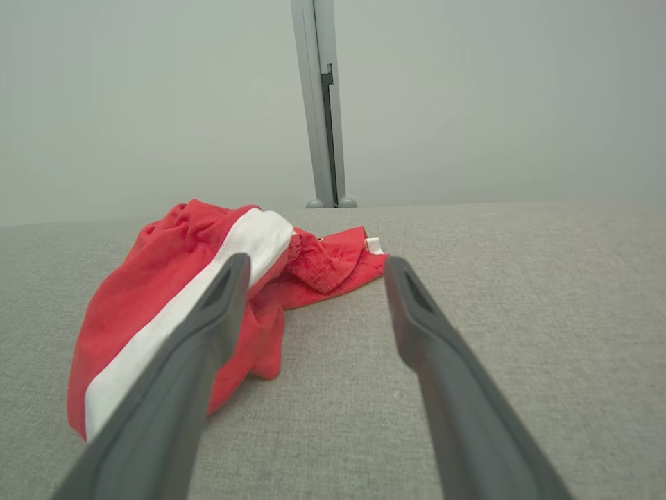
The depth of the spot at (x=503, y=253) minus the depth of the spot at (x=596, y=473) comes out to fifteen centimetres.
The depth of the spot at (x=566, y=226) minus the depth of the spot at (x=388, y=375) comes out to thirteen centimetres.
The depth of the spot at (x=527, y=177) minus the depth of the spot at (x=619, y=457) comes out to forty-nine centimetres.
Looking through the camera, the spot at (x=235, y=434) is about eighteen centimetres away.
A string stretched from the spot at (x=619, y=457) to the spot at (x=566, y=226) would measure twenty-three centimetres.
